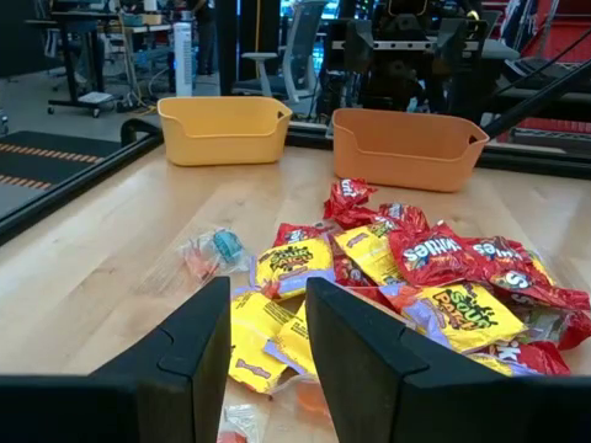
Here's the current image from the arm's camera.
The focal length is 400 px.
1. If the candy located at (257,315) and the red sweet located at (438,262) swapped places, would the candy located at (257,315) end up farther left in the picture?
(A) no
(B) yes
A
2. If a spotlight crossed the photo starting at the right edge, would it light the red sweet after or before lighting the centre?
(A) after
(B) before
B
